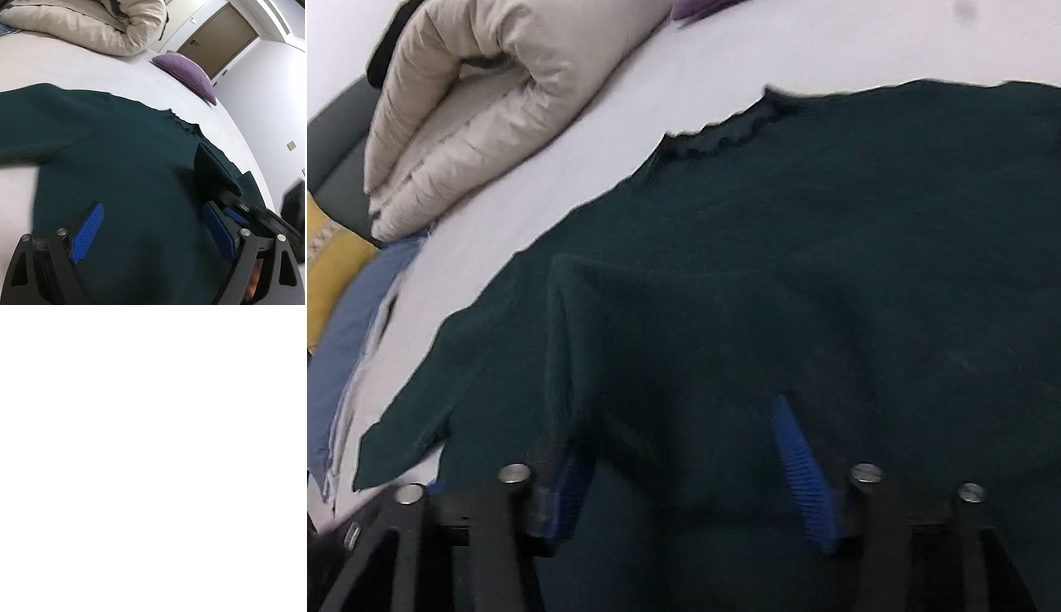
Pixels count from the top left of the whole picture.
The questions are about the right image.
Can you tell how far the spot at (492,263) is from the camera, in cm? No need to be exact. ~42 centimeters
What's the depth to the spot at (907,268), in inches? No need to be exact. ~5 inches
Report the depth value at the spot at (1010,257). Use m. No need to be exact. ~0.11 meters
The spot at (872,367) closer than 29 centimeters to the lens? yes
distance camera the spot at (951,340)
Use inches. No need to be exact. ~5 inches
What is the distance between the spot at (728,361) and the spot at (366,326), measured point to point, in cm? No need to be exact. ~102 centimeters
